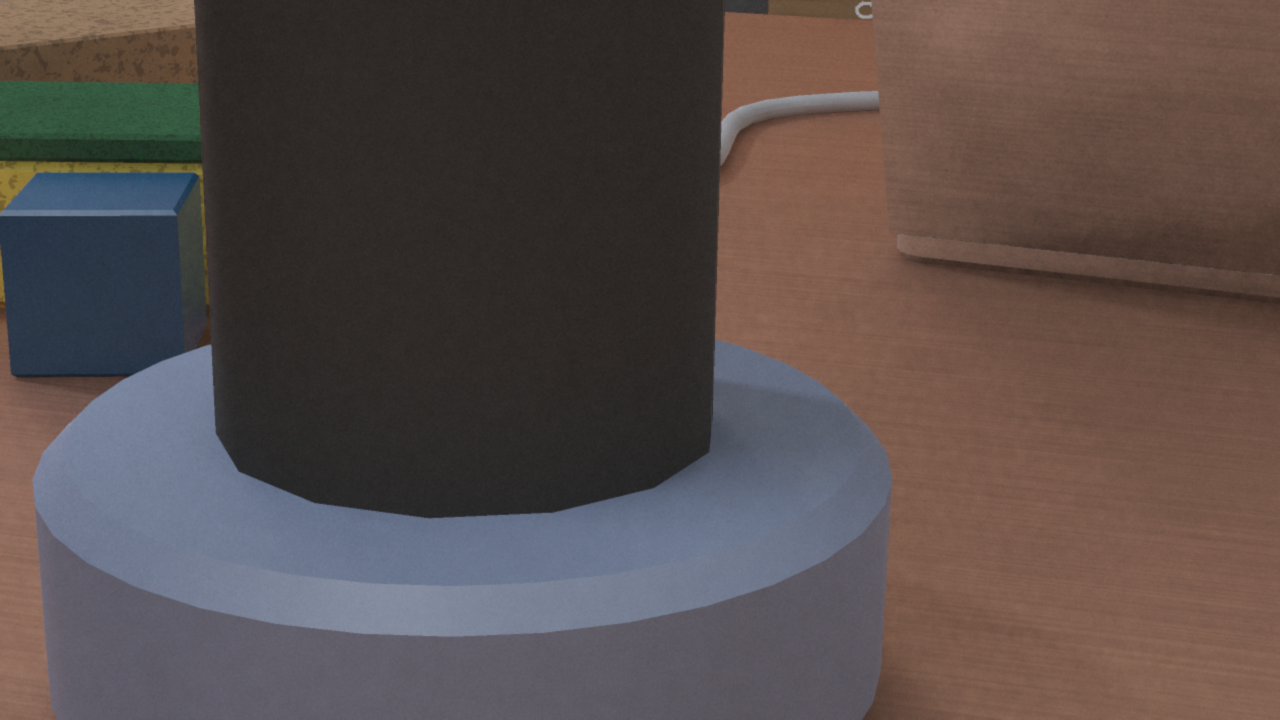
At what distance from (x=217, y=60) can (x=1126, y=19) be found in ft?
0.776

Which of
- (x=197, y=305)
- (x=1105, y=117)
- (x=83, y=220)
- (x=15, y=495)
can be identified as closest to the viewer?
(x=15, y=495)

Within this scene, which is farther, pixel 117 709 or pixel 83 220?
pixel 83 220

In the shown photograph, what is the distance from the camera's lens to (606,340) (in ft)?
0.779

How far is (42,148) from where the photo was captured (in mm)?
421

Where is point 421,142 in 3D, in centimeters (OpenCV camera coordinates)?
(-2.4, -2.4, 22.4)

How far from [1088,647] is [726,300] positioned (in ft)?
0.572

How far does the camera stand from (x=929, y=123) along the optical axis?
1.484 ft

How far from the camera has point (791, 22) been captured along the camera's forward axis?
2.702ft

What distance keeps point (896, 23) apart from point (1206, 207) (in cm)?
7.8

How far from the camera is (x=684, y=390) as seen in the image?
25.0cm

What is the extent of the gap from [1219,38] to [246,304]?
0.244m

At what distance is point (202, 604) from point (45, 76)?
0.971ft

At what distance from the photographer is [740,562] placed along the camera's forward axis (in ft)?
0.756

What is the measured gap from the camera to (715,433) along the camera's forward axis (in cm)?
26.6

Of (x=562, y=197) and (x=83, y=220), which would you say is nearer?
(x=562, y=197)

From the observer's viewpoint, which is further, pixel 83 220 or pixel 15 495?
pixel 83 220

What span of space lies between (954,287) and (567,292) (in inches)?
9.51

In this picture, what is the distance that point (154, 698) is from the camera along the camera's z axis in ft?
0.757

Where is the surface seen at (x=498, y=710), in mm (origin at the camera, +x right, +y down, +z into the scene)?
(-15, 38, 220)

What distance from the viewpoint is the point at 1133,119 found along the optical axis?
0.433 meters

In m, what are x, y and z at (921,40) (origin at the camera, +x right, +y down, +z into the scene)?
(0.060, -0.068, 0.438)

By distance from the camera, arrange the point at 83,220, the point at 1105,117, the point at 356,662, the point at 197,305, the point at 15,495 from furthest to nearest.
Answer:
1. the point at 1105,117
2. the point at 197,305
3. the point at 83,220
4. the point at 15,495
5. the point at 356,662
